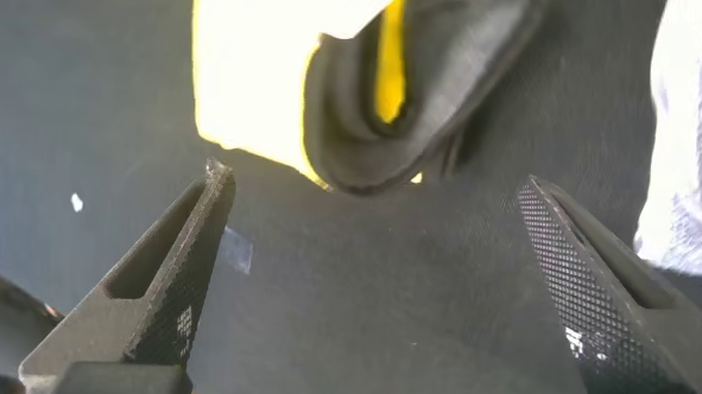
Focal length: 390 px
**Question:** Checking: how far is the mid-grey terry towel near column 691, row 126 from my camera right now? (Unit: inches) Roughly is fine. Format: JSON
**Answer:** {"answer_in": 5}

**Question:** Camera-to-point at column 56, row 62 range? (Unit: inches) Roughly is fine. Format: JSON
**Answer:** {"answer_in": 13}

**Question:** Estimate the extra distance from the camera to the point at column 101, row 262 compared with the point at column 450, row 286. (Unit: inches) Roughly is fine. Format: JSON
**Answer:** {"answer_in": 6}

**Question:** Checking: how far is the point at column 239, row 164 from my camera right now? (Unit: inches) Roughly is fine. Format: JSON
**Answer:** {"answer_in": 10}

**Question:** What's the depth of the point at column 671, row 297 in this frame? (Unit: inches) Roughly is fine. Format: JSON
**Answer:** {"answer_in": 3}

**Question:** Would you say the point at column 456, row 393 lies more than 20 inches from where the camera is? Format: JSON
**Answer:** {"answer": false}

